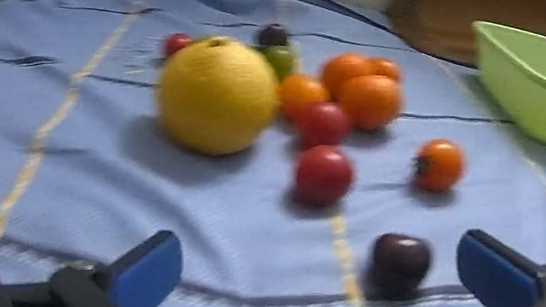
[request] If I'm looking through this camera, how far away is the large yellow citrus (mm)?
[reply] roughly 238 mm
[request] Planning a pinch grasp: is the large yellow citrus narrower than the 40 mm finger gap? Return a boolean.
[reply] false
